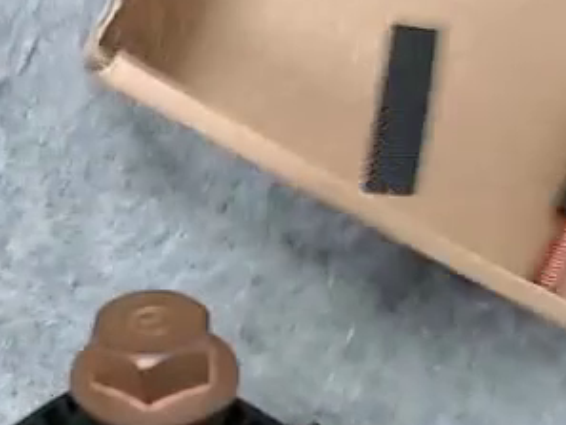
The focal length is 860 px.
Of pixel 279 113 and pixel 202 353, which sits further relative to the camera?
pixel 279 113

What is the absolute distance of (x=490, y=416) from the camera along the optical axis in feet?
0.969

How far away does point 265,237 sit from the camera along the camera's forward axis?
0.260m

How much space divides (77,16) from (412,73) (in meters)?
0.096

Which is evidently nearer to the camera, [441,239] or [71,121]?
[441,239]

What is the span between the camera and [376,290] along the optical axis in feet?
0.901

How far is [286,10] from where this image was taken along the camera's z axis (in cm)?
24.3

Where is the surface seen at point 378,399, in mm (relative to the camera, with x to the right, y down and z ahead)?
(31, 60, 282)

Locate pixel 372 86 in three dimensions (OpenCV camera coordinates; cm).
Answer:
(2.5, -3.6, 25.3)

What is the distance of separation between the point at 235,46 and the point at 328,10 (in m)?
0.028

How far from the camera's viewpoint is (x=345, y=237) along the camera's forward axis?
0.879 feet

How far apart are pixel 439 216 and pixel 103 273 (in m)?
0.100

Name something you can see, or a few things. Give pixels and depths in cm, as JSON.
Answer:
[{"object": "copper bolt", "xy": [157, 387], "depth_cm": 11.2}]

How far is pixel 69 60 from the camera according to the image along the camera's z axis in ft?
0.766

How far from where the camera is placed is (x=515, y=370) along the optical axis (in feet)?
0.967

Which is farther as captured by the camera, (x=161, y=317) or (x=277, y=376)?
(x=277, y=376)

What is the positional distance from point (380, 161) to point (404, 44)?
0.033 m

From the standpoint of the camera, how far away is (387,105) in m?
0.255
